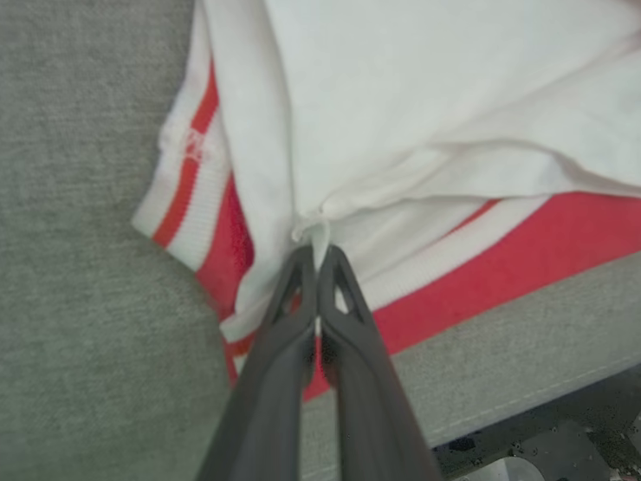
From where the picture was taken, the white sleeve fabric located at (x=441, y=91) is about 10.8 cm away.
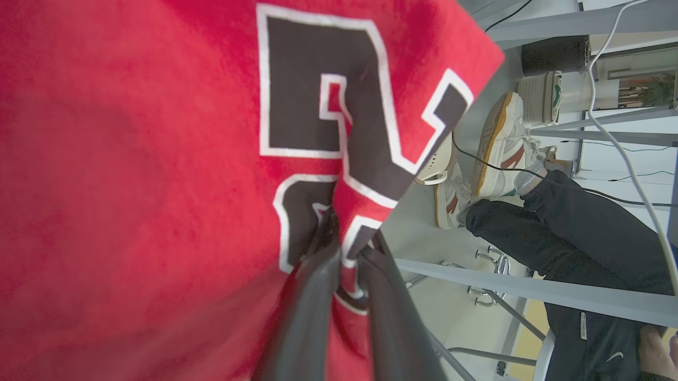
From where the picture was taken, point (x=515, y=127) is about 60.5 cm away.
